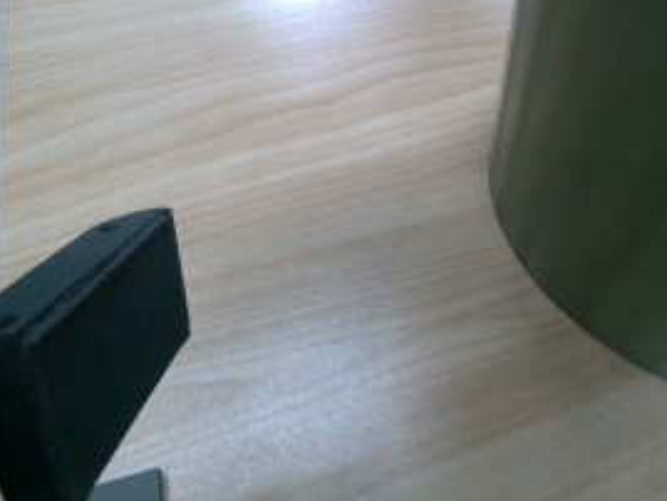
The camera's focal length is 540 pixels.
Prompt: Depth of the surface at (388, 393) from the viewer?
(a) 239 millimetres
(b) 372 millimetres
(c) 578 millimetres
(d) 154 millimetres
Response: d

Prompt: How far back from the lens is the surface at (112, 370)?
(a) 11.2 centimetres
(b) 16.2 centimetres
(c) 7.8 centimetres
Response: c

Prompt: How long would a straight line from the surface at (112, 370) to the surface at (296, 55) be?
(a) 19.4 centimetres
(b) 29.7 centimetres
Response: a

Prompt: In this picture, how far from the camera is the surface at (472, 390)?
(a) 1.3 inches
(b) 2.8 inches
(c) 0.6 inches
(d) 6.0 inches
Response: d

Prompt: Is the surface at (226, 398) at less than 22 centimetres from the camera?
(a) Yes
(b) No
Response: a

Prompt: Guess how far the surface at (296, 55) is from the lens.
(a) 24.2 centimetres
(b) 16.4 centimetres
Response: a

